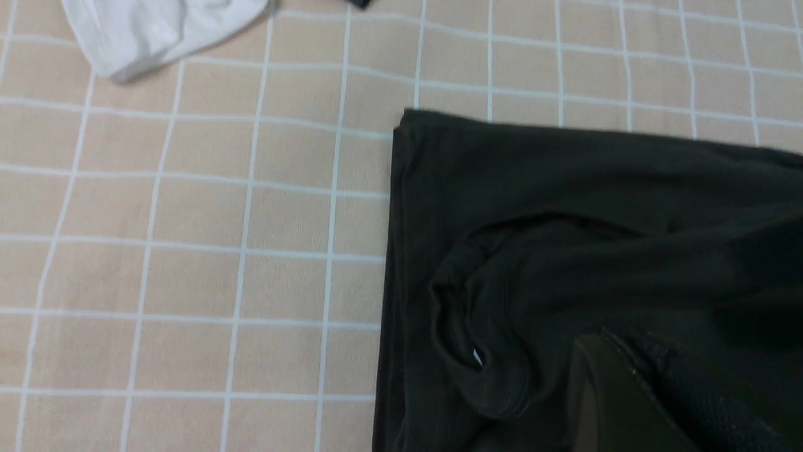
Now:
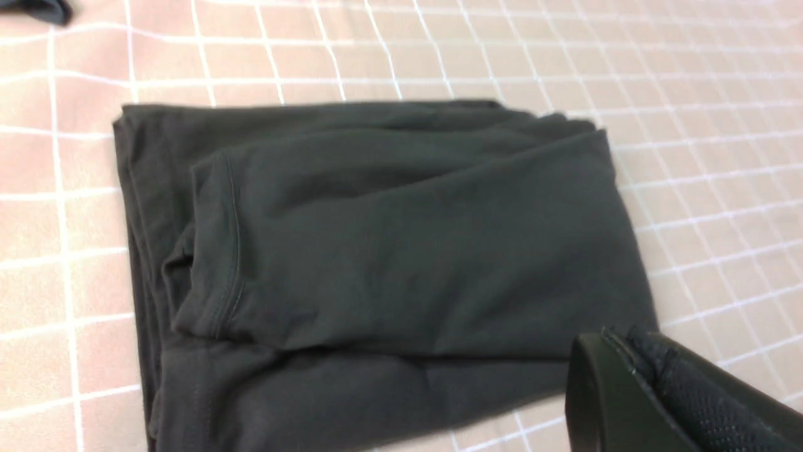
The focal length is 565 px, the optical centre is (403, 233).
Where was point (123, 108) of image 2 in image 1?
[405, 113]
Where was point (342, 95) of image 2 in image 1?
[628, 123]
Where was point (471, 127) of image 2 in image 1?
[773, 196]
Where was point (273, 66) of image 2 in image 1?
[560, 77]
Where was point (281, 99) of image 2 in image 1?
[560, 119]
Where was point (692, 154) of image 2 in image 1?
out of view
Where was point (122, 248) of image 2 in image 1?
[380, 259]
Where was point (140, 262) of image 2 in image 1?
[393, 278]
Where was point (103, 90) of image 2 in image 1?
[388, 87]
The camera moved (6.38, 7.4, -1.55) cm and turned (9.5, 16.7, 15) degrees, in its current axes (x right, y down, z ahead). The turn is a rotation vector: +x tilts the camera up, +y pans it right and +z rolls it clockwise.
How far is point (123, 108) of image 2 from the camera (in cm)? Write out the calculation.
Match in image 1: (405, 113)
Lens distortion: small
Corrected for the turn = (405, 113) rotated by (-9.5, -16.7, -15) degrees = (219, 230)
Disparity in y = 230 - 108 = 122 px
Pixels from centre = 230 - 233 = -3 px
Depth = (focal length × move down - pixels from centre × move ahead) / disparity = (565 × 7.4 - (-3) × (-1.55)) / 122 = (4181 - 4.65) / 122 = 4176.35 / 122 = 34.2 cm
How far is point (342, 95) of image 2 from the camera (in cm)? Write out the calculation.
Match in image 1: (628, 123)
Lens distortion: small
Corrected for the turn = (628, 123) rotated by (-9.5, -16.7, -15) degrees = (430, 192)
Disparity in y = 192 - 95 = 97 px
Pixels from centre = 192 - 233 = -41 px
Depth = (focal length × move down - pixels from centre × move ahead) / disparity = (565 × 7.4 - (-41) × (-1.55)) / 97 = (4181 - 63.55) / 97 = 4117.45 / 97 = 42.4 cm
